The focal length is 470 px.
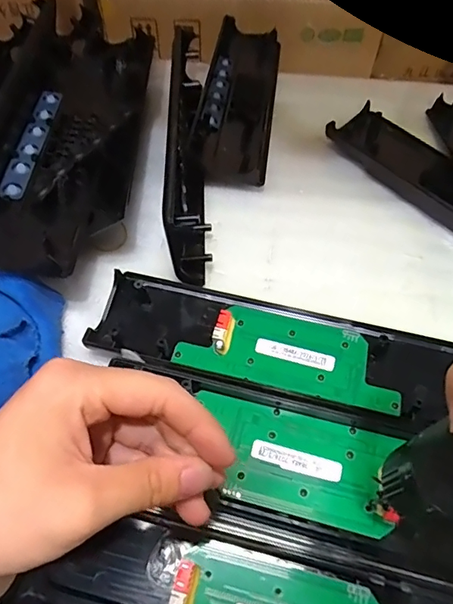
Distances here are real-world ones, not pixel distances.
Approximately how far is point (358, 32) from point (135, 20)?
430 mm

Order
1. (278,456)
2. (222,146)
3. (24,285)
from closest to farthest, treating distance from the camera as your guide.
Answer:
(278,456)
(24,285)
(222,146)

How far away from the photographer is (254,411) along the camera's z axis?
27.5 centimetres

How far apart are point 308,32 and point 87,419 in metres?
0.94

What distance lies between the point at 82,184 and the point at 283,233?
153mm

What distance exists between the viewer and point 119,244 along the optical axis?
1.163 ft

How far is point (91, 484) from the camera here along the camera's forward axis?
17.6cm

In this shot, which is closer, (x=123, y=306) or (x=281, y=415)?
(x=281, y=415)

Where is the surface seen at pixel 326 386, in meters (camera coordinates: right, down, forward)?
(0.060, 0.051, 0.284)

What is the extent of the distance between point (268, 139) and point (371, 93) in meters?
0.14

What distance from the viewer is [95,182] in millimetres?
340

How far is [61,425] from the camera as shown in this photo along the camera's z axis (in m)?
0.18

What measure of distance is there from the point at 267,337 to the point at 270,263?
0.233 ft

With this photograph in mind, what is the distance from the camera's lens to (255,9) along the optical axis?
876mm

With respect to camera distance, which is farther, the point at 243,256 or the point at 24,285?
the point at 243,256

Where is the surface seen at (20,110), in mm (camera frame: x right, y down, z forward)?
(-153, -142, 351)

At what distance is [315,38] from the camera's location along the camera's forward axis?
91.7cm

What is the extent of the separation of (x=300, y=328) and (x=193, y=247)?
10.2 cm

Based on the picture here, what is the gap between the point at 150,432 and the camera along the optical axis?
0.22 metres

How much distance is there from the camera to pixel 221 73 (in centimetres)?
47.0

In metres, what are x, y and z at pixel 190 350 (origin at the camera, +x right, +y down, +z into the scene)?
(-0.023, 0.030, 0.297)

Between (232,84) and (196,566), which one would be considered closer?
(196,566)

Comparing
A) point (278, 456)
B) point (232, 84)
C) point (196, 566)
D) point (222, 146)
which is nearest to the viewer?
point (196, 566)
